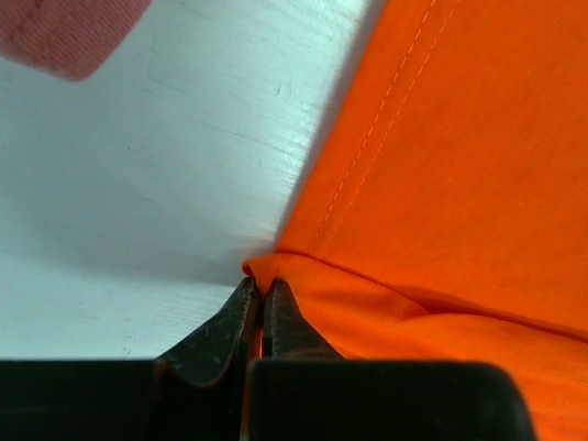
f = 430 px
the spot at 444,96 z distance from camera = 5.1 inches
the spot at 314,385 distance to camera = 1.3 inches
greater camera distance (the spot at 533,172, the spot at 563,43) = the spot at 533,172
